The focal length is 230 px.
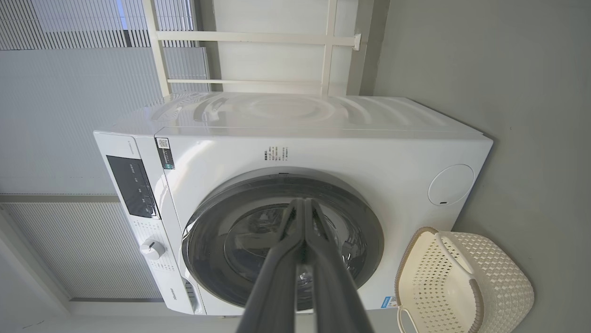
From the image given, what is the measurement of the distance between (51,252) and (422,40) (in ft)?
8.39

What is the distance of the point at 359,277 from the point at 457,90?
1.710ft

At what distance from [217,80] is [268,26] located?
35.5cm

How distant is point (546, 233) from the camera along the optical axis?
1.152 feet

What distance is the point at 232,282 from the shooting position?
1.872 feet

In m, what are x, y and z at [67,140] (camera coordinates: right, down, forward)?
(-1.269, -0.147, 1.229)

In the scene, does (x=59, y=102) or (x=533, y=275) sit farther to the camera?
(x=59, y=102)

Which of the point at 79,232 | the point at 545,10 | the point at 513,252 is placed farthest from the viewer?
the point at 79,232

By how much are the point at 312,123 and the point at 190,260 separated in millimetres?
396

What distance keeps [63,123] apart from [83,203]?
1.703 feet

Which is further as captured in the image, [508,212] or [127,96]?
[127,96]

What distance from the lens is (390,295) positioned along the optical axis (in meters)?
0.65

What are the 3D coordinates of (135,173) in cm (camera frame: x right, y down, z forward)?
(-30.9, 1.4, 43.8)

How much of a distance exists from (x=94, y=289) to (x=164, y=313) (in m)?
0.61

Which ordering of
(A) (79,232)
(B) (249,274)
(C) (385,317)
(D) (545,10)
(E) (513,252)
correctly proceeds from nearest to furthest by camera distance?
(D) (545,10), (E) (513,252), (B) (249,274), (C) (385,317), (A) (79,232)

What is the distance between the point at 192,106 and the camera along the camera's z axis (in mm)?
570

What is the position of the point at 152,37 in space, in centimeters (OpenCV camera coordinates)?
(-61.7, -55.9, 97.0)

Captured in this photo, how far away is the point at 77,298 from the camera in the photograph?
182.9 centimetres

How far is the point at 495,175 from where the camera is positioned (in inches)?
17.81

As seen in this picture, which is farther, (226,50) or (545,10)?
(226,50)

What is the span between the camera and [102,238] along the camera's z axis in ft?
5.03

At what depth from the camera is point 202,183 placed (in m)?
0.45

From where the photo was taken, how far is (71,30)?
99.6 centimetres
